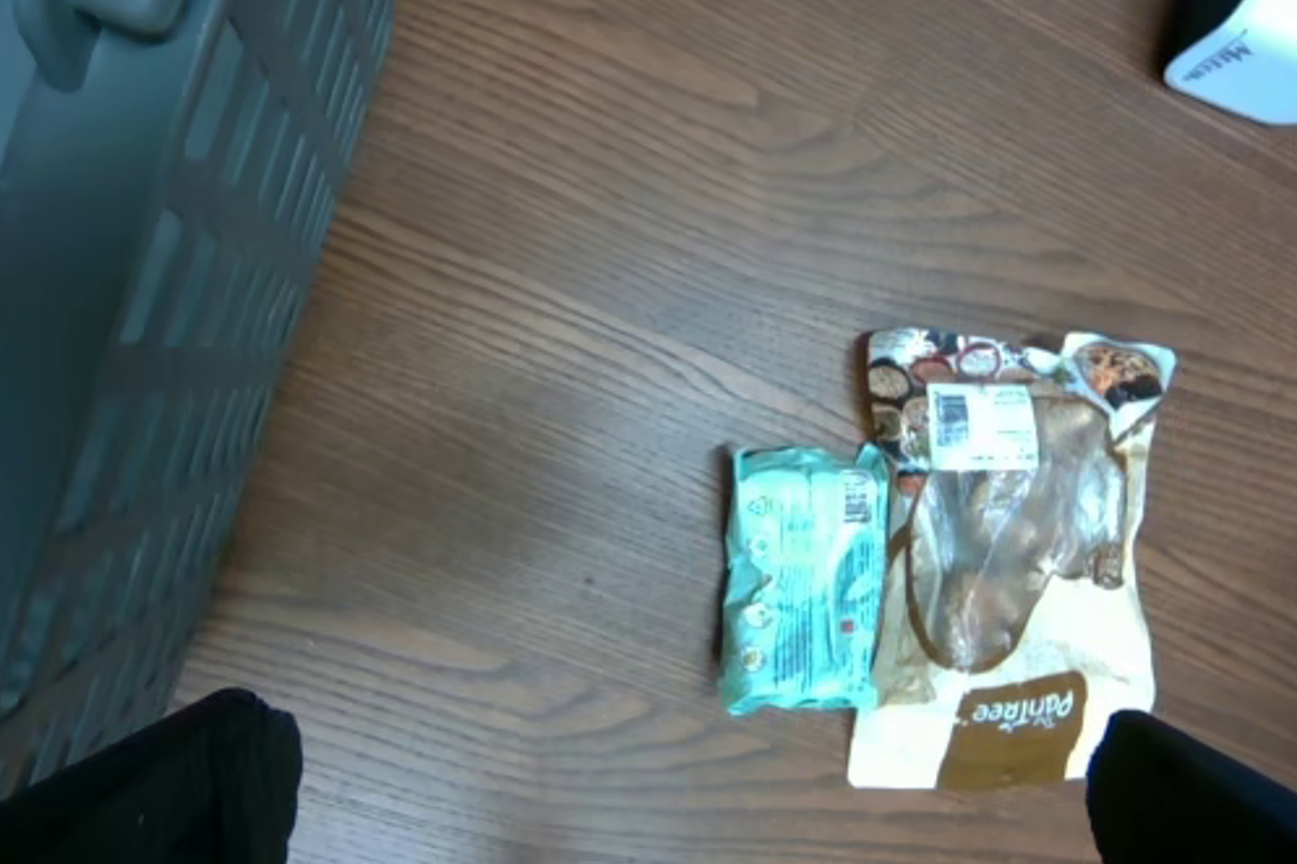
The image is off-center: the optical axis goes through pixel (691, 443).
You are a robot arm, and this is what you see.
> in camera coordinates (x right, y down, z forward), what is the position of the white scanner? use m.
(0.273, -0.184, 0.379)
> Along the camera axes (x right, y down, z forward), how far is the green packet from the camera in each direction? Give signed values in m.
(0.054, 0.024, 0.381)
